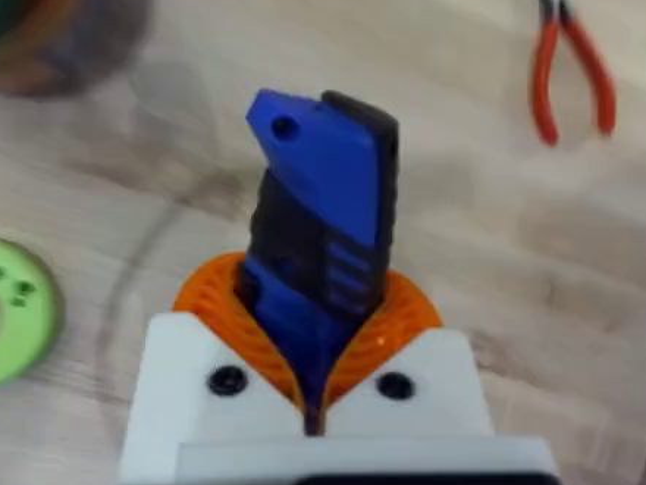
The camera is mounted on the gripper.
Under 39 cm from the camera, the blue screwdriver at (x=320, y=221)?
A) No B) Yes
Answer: B)
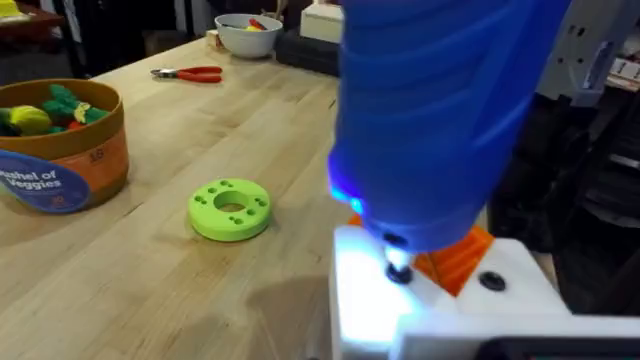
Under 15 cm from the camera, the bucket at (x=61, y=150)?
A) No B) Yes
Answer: A)
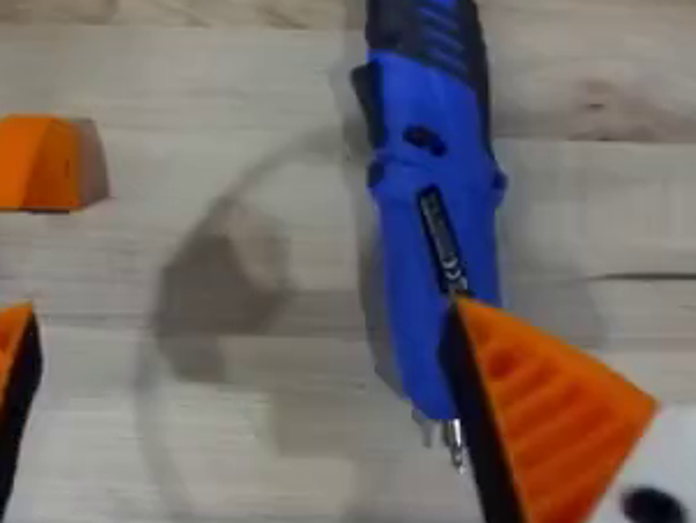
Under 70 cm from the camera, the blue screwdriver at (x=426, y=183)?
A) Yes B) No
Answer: A)
